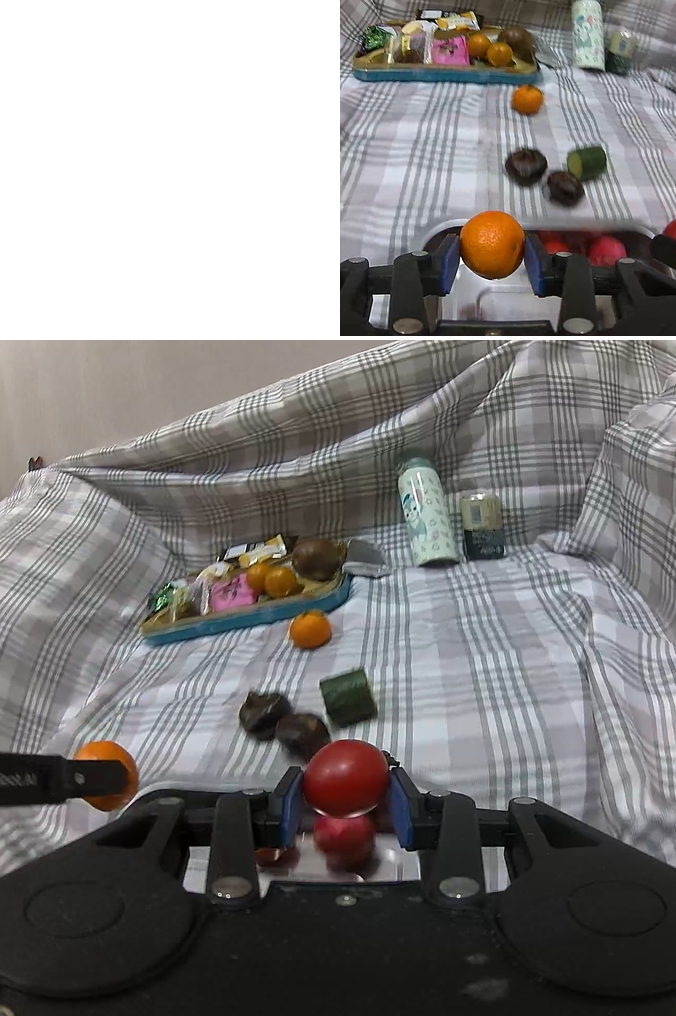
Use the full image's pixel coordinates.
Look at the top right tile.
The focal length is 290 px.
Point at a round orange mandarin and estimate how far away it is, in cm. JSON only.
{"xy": [492, 244], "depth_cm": 14.2}
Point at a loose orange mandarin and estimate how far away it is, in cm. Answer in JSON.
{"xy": [527, 99], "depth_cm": 38.6}
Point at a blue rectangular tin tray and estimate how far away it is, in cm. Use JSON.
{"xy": [445, 75], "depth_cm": 42.0}
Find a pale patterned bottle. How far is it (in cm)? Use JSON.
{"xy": [587, 27], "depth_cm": 50.0}
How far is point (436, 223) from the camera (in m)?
0.252
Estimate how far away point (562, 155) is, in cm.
35.1
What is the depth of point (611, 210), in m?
0.301
